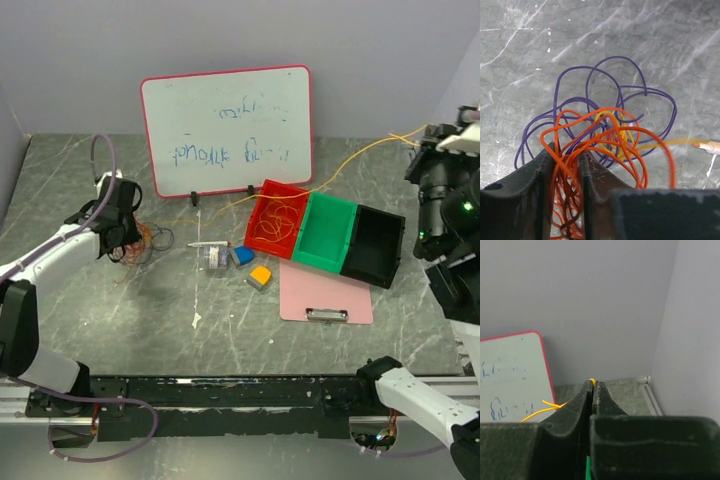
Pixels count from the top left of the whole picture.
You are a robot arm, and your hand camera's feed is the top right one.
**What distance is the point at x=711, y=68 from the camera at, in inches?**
9.2 inches

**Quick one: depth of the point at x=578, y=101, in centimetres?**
21.7 centimetres

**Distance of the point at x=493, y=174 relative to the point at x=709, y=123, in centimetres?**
23.5 centimetres

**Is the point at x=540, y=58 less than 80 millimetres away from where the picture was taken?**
no

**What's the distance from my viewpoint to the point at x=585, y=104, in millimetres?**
218 millimetres

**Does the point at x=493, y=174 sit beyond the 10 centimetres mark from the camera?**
yes

